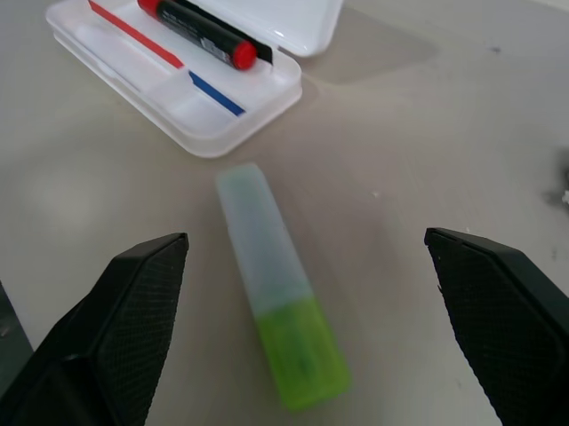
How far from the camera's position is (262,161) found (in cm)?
19.2

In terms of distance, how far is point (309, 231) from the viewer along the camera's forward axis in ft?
0.54

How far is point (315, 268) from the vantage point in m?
0.15

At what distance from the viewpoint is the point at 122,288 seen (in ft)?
0.21

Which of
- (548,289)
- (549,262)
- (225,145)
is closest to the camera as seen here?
(548,289)

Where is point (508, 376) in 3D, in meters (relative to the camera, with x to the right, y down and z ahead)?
(0.044, 0.032, 0.066)

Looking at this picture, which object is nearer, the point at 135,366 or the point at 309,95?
the point at 135,366

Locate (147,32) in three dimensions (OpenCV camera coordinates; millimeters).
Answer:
(-100, -136, 262)

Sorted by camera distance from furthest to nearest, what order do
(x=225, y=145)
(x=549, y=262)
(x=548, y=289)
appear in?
(x=225, y=145) > (x=549, y=262) > (x=548, y=289)

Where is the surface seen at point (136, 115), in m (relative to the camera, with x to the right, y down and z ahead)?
(-0.091, -0.061, 0.220)

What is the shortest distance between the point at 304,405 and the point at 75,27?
0.30 meters

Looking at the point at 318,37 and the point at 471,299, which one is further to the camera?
the point at 318,37

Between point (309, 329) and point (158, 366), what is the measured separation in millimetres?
68

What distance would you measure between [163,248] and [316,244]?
0.292ft

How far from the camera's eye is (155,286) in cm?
7.6

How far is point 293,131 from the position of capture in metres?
0.20

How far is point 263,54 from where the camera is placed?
9.11 inches

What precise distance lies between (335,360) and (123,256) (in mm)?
82

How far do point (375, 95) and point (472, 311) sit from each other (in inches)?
6.53

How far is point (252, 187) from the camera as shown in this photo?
181mm

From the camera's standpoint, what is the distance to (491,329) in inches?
2.78

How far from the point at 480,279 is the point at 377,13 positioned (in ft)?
0.82
